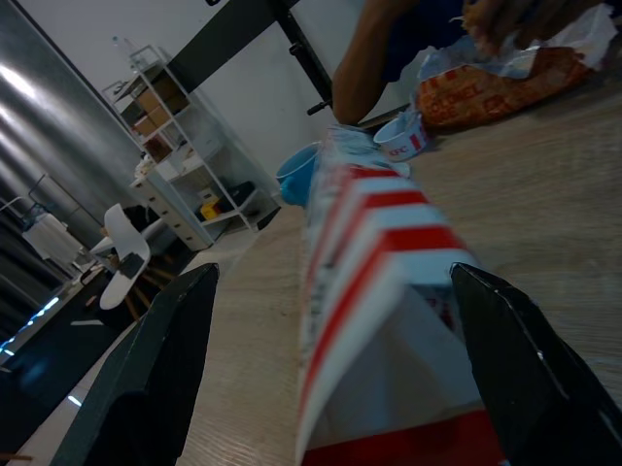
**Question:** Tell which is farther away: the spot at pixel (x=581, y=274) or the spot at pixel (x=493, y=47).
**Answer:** spot at pixel (x=493, y=47)

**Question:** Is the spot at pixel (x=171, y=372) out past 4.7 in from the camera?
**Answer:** nope

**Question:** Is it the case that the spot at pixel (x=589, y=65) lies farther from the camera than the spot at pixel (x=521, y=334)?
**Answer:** yep

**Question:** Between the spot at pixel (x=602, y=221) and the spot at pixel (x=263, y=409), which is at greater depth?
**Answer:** spot at pixel (x=263, y=409)

